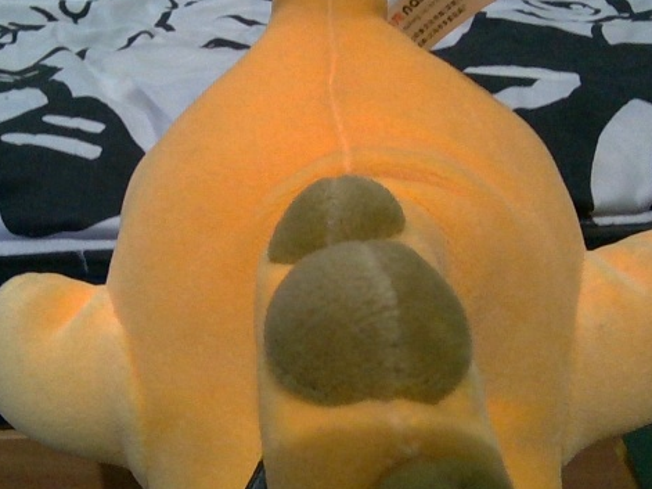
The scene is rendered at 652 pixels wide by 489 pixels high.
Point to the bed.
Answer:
(25, 87)

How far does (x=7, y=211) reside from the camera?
217 millimetres

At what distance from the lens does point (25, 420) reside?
12.0 centimetres

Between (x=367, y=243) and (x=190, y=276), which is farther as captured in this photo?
(x=190, y=276)

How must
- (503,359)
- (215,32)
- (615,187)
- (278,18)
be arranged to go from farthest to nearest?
(215,32) > (615,187) > (278,18) > (503,359)

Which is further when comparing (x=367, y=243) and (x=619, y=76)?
(x=619, y=76)

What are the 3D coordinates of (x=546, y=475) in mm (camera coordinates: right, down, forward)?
(42, 45, 108)

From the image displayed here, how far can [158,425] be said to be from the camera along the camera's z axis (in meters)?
0.11

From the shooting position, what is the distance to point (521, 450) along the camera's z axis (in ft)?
0.35

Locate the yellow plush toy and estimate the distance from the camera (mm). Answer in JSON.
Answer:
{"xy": [345, 183], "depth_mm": 75}

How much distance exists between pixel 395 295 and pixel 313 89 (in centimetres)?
8.0

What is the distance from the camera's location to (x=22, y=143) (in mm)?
235

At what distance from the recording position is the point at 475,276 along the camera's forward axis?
10.8cm

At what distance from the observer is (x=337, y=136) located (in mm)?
118

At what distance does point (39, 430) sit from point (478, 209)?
0.11m

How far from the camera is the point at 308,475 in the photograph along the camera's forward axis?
0.06 meters

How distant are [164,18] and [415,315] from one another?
545 mm

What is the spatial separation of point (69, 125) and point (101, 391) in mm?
175

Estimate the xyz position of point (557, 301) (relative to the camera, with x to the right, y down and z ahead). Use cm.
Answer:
(5.0, 1.2, 12.2)
